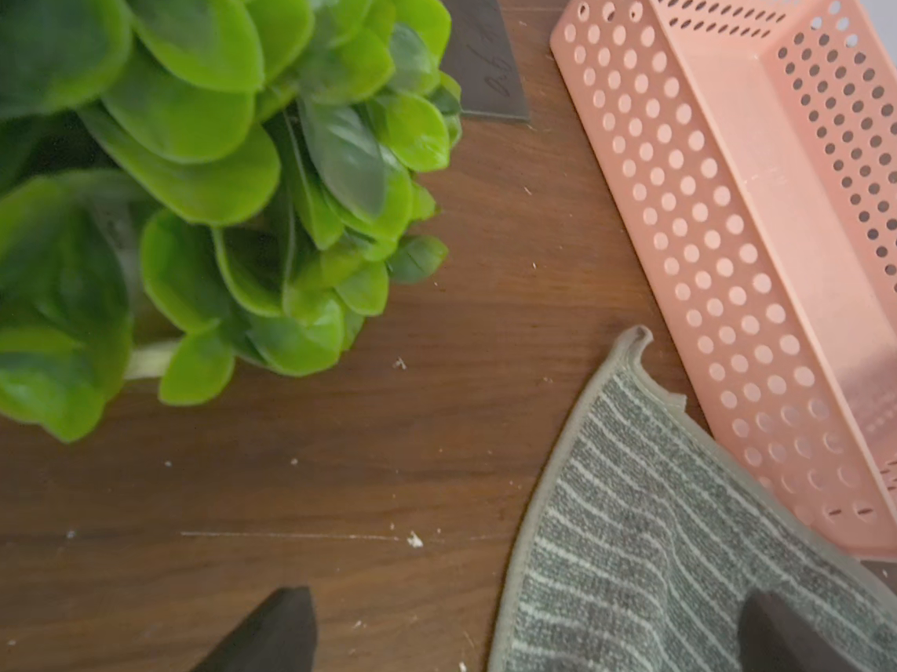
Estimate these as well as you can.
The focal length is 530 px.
[request] In end-effector terms, how much left/right and up/down until the tool tip points at the round leafy plant at 110,92 in inches?
[reply] Left 2.4 inches and up 3.0 inches.
[request] Tell me the sideways offset of the fabric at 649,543 relative to the end effector. In inches, please.
[reply] Right 2.4 inches.
[request] The pink basket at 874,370 on the left side of the tool? (Y/N)
[reply] N.
[request] How far away from the viewer does the fabric sit in inches?
[reply] 9.8 inches.
